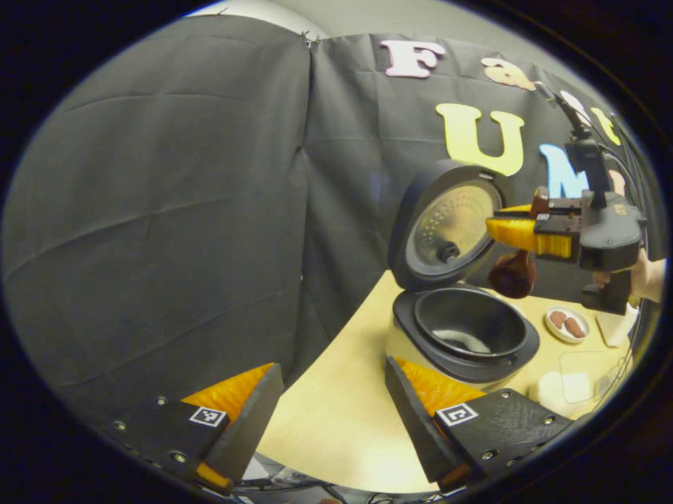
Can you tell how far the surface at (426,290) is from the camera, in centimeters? Approx. 40.6cm
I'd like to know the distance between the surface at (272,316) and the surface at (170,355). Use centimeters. Approx. 44.1cm
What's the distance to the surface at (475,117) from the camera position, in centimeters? Approx. 57.3cm
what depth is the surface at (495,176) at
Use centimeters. Approx. 27.6cm
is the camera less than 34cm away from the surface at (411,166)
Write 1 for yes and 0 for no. 0
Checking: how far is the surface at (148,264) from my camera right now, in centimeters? Approx. 44.1cm
